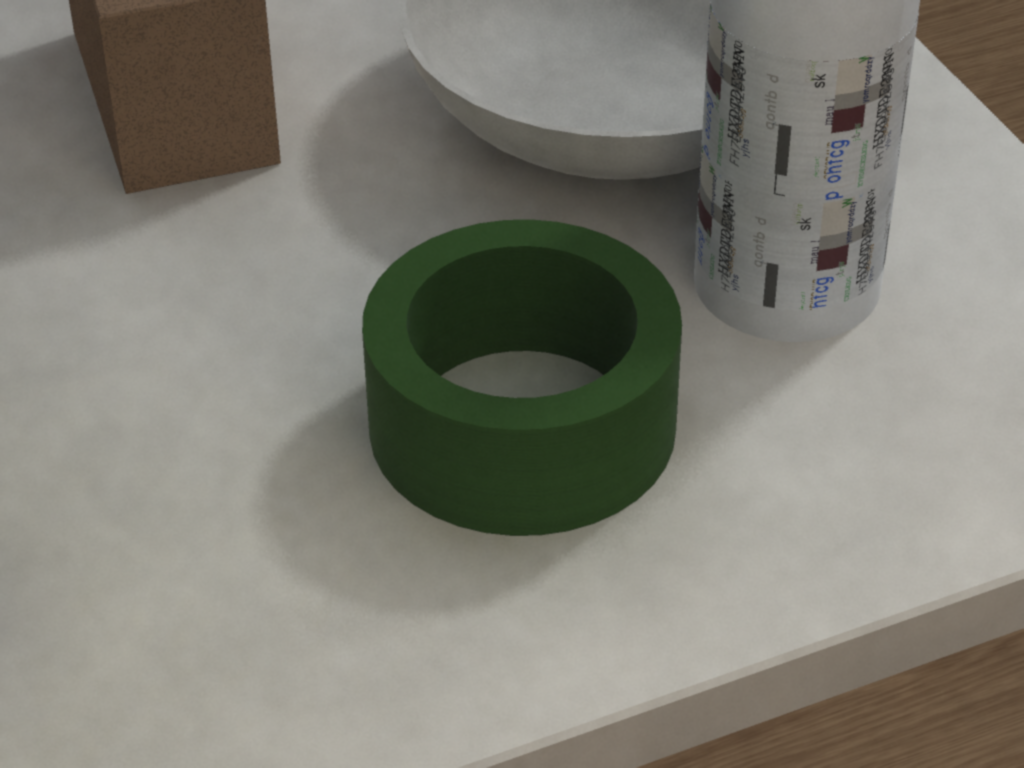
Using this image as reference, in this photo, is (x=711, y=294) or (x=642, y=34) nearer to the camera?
(x=711, y=294)

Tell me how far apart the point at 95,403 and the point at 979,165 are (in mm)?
352

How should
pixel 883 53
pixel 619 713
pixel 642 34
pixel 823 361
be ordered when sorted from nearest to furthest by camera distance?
pixel 619 713 → pixel 883 53 → pixel 823 361 → pixel 642 34

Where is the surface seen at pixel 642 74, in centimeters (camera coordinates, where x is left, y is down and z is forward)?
(-5.3, -12.6, 92.9)

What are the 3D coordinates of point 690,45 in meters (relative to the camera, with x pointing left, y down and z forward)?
(-0.073, -0.139, 0.941)

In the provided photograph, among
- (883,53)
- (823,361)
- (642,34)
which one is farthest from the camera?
(642,34)

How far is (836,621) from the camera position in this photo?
71.7cm

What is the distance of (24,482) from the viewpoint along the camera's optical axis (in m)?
0.765

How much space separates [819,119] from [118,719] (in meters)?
0.295

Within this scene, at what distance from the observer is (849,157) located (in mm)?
762

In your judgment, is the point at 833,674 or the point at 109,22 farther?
the point at 109,22

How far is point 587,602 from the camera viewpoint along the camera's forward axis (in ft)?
2.375

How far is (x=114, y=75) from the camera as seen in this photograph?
843 mm

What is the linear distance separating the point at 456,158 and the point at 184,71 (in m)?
0.113

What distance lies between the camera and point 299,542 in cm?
74.4

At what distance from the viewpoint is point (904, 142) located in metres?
0.901

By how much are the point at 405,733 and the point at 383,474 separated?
11.0 centimetres

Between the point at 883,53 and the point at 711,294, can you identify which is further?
the point at 711,294

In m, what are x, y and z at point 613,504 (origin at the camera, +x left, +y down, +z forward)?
(-0.033, 0.039, 0.748)

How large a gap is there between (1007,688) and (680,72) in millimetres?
936

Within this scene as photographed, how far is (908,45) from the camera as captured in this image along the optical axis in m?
0.749

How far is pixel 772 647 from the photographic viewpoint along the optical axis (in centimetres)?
70.9

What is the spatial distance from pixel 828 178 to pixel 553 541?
0.153 m
